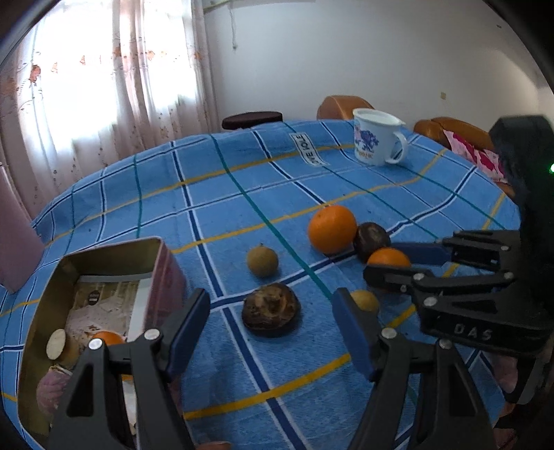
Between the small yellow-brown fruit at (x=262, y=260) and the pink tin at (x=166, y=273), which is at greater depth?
The small yellow-brown fruit
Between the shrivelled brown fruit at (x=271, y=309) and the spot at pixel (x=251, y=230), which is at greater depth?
The spot at pixel (x=251, y=230)
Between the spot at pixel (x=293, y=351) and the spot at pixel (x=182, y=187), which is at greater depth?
The spot at pixel (x=182, y=187)
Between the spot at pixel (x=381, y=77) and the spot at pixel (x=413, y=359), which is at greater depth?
The spot at pixel (x=381, y=77)
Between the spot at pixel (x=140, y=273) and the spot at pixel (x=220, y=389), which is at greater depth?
The spot at pixel (x=140, y=273)
